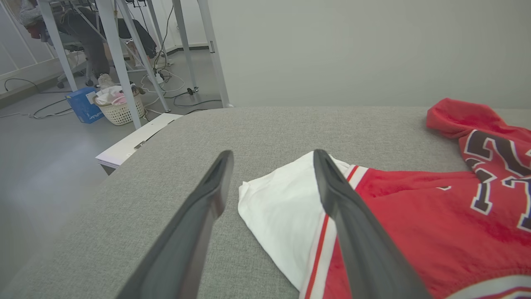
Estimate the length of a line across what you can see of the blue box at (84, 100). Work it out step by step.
Physical size ≈ 21.3 cm
Opposite edges: (79, 89), (93, 121)
Size in pixels = sqrt((93 - 79)^2 + (121 - 89)^2) = 35 px
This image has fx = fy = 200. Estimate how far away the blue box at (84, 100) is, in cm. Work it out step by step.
Distance from the camera = focal length * physical size / size in pixels = 200 * 21.3 / 35 = 121.7 cm
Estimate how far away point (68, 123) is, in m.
1.40
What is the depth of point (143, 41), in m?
2.03
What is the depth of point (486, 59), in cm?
46.9
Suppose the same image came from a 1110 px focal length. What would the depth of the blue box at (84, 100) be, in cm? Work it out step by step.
Distance from the camera = focal length * physical size / size in pixels = 1110 * 21.3 / 35 = 675.5 cm
